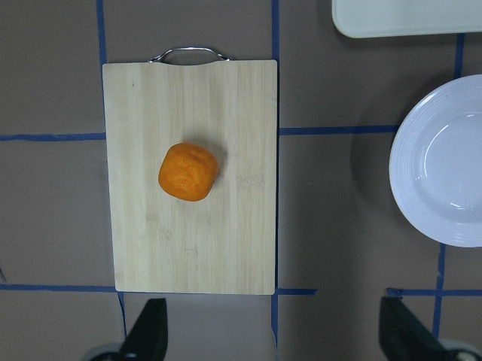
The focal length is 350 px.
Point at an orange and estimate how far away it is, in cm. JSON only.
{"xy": [190, 168], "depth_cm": 41.3}
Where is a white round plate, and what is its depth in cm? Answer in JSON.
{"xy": [435, 156], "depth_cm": 48.3}
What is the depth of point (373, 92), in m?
0.485
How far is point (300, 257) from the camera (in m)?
0.509
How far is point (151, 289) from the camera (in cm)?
50.3
